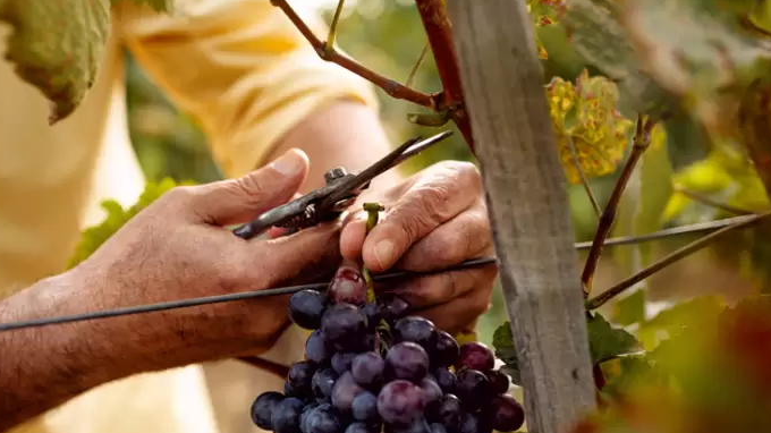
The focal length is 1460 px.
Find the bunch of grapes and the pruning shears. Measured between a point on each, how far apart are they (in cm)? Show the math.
Bunch of grapes: pixel (382, 410), depth: about 72.9 cm
Pruning shears: pixel (332, 192), depth: about 83.3 cm
Offset in the image plane: about 11.9 cm
Depth offset = 83.3 - 72.9 = 10.4 cm
Total distance = sqrt(offset in the image plane^2 + depth offset^2) = sqrt(11.9^2 + 10.4^2) = 15.8 cm
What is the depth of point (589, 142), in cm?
86.0
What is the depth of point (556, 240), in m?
0.647
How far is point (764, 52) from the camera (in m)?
0.579
